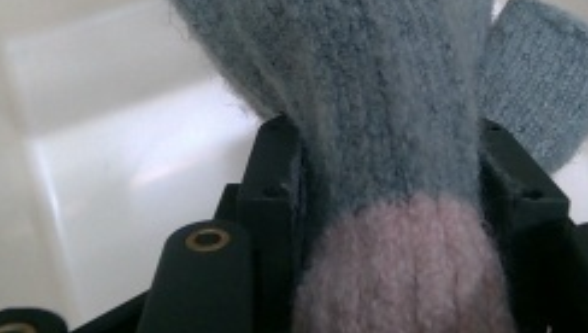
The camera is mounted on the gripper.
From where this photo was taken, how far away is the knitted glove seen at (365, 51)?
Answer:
Approximately 3.4 inches
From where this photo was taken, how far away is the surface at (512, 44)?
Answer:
Approximately 4.5 inches
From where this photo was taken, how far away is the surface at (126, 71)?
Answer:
Approximately 9.4 inches
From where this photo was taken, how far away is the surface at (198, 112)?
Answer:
Approximately 9.2 inches
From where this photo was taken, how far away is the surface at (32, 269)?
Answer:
Approximately 8.7 inches
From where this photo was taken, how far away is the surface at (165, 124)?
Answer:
Approximately 9.2 inches
